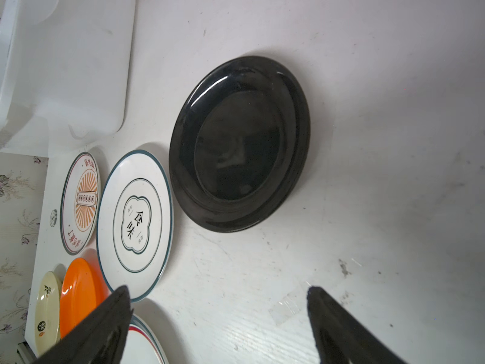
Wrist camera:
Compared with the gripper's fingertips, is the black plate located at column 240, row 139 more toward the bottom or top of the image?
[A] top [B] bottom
A

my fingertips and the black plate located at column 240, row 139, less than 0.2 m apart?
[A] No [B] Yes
B

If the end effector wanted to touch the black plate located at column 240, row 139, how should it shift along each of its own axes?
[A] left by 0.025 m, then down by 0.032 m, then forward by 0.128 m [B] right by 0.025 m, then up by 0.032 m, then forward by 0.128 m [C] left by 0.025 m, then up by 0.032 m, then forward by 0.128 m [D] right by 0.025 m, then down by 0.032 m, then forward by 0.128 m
B

